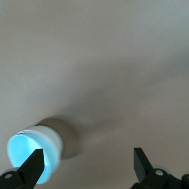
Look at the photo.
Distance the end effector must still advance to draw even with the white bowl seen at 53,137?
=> About 17.3 cm
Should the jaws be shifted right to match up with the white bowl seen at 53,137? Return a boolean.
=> False
